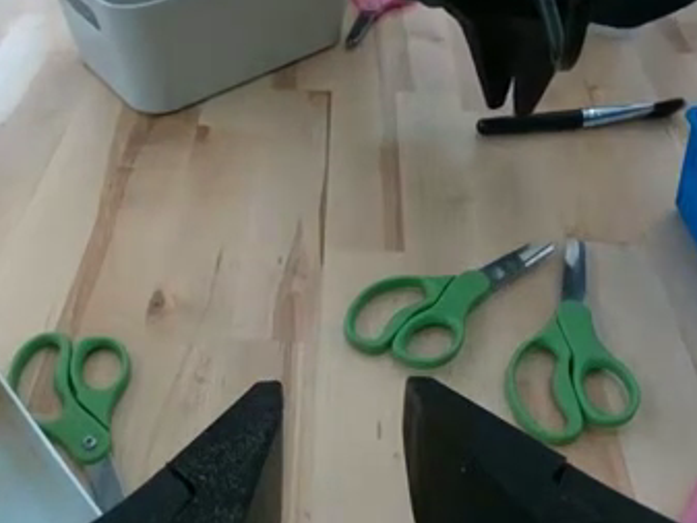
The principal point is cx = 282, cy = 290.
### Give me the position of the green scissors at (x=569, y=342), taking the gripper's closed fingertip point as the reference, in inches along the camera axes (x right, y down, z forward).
(4.9, 0.2, 8.0)

